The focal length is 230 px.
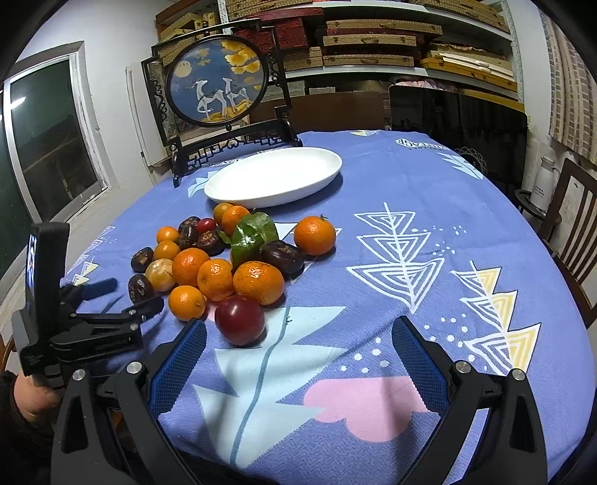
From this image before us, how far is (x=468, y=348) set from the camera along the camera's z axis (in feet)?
0.43

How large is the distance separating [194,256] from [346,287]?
0.16 metres

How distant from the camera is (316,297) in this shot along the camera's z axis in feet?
0.68

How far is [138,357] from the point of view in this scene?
0.542ft

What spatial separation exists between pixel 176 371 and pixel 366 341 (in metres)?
0.13

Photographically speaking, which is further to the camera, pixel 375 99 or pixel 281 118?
pixel 375 99

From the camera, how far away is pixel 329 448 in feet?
0.31

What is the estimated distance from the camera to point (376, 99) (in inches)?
41.23

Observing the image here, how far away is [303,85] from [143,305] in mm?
1447

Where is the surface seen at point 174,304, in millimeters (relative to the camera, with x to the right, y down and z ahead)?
(-115, 46, 185)

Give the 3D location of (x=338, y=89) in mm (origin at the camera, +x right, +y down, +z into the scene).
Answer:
(235, -1003, 1129)

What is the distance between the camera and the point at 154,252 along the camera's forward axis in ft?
0.86

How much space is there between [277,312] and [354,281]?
0.08m

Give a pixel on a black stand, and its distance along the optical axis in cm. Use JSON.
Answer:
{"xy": [216, 86], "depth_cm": 50.3}

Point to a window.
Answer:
[49,138]

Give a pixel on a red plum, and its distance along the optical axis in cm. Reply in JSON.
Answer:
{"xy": [240, 320], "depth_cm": 16.1}

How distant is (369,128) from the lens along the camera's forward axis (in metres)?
1.17

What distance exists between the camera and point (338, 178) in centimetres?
40.9

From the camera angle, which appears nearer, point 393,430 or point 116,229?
point 393,430
